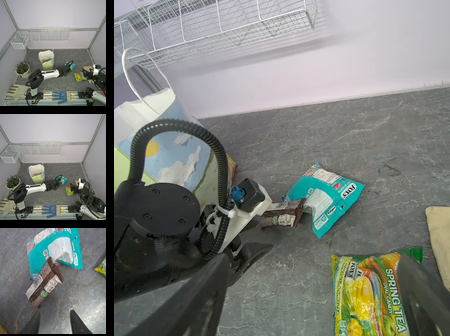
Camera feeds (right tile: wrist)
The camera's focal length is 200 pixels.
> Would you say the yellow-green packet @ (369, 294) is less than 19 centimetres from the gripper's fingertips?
no
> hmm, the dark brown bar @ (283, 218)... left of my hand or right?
left
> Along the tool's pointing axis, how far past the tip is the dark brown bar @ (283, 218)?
24.0 centimetres
